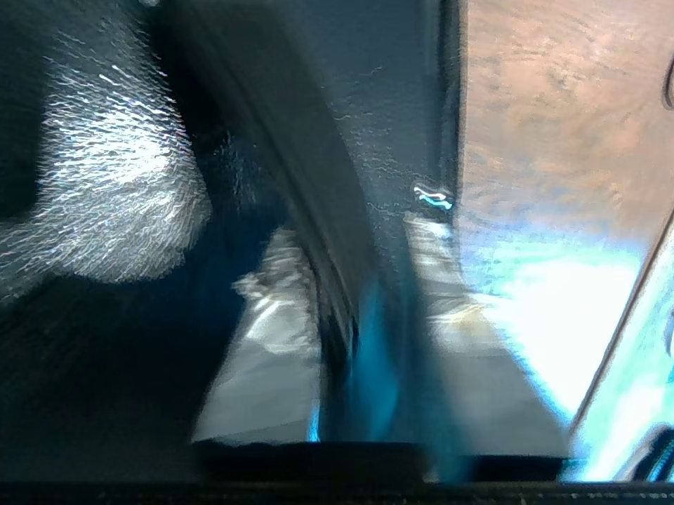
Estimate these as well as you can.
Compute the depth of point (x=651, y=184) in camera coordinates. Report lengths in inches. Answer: 22.1in
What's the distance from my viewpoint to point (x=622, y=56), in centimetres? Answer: 45.3cm
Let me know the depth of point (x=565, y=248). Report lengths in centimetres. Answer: 51.1cm
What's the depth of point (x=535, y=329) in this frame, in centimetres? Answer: 52.9cm
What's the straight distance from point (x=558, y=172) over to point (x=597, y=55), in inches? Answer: 4.4in
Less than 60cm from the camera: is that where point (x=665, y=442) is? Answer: No
